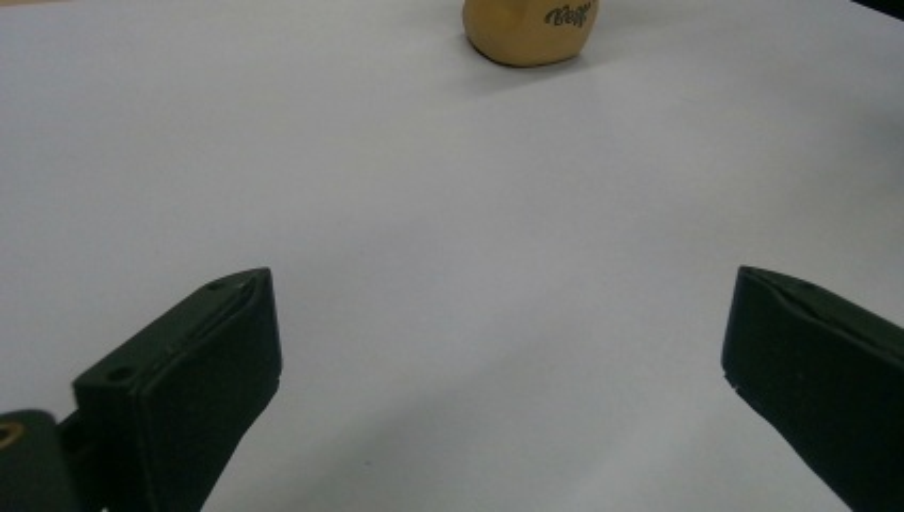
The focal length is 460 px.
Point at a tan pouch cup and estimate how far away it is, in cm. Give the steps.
Location: (529, 33)
Edges: (465, 33), (589, 33)
Apparent size = 589 - 465 = 124 px
True size ≈ 7.8 cm
Depth = focal length * true size / apparent size = 460 * 7.8 / 124 = 28.9 cm
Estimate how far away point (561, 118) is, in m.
0.26
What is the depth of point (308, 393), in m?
0.14
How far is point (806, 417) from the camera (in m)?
0.07
